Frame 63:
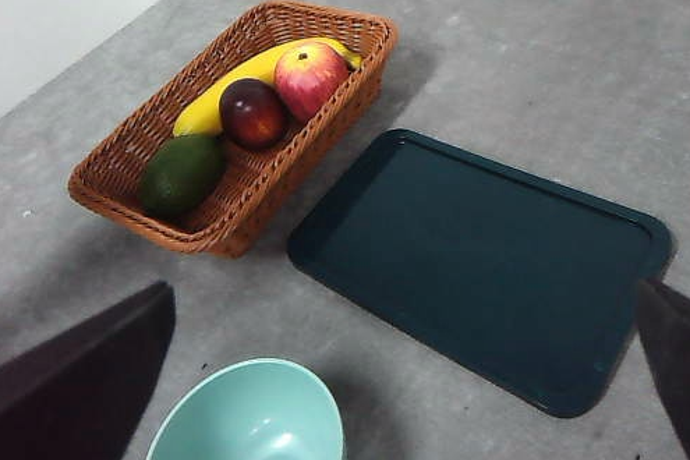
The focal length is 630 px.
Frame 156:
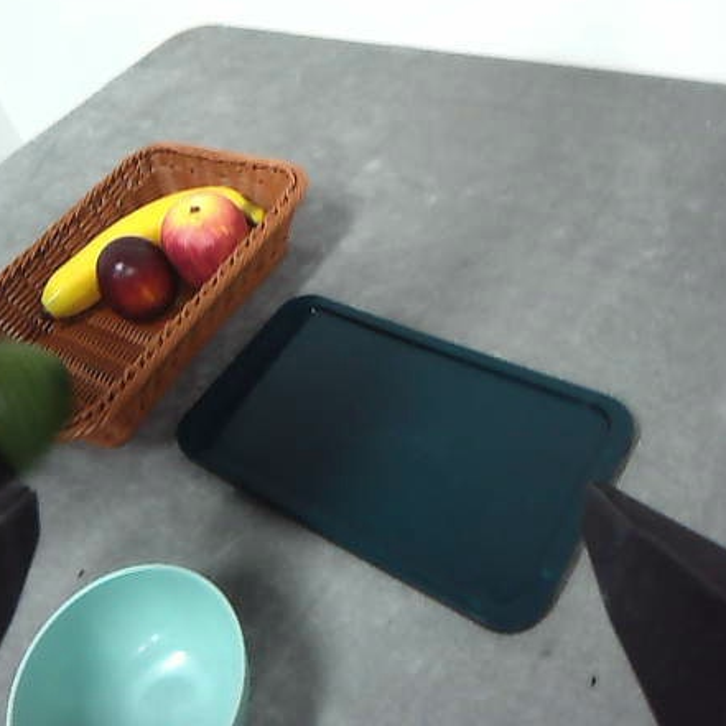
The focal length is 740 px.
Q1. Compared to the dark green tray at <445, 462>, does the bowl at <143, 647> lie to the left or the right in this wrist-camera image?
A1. left

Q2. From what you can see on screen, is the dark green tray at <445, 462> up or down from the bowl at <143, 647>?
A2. up

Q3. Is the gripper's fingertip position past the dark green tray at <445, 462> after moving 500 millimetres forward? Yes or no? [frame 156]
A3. Yes.

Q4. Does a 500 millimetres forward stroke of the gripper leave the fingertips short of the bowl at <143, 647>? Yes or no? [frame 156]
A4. No.

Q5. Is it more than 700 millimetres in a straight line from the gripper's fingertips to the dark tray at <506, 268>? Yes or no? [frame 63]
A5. No.

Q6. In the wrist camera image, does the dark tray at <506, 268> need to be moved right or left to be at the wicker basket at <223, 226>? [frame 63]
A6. left

